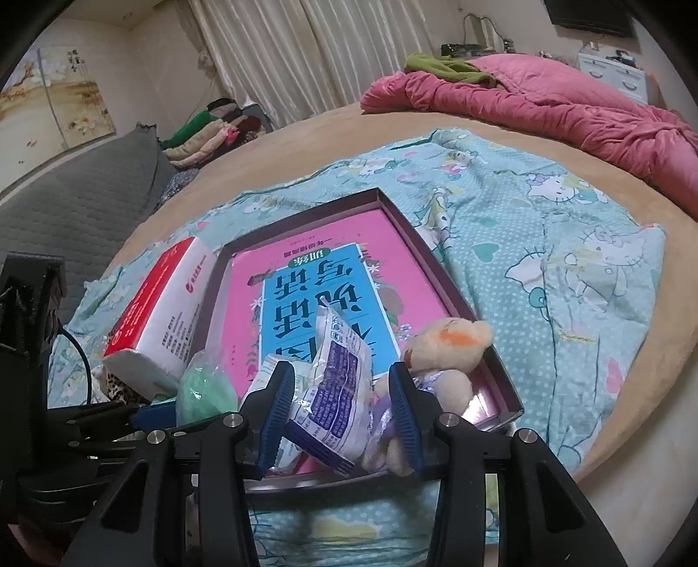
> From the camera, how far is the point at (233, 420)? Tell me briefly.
I'd say 0.075 meters.
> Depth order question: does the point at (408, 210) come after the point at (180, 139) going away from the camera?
No.
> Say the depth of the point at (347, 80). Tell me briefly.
Roughly 2.091 meters from the viewpoint.
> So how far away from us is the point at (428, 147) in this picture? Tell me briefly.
The depth is 0.486 meters.
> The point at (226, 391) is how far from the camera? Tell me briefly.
It's about 0.164 meters away.
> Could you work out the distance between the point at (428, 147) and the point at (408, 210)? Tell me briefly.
The distance is about 0.282 meters.
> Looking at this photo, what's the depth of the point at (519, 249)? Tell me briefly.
I'd estimate 0.214 meters.
